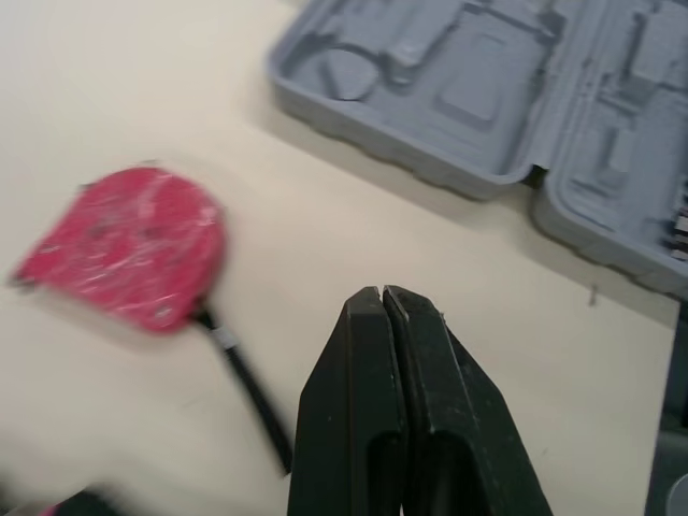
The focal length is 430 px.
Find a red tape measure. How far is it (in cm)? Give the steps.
Pixel: (124, 244)
Edges: (102, 310), (160, 168)
Span in pixels = √((160 − 102)² + (310 − 168)²) = 153 px
Actual span ≈ 5.7 cm
Distance from the camera = focal length × actual span / span in pixels = 430 × 5.7 / 153 = 16.0 cm
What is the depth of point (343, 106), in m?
0.18
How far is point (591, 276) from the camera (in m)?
0.18
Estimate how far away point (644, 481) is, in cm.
15.6
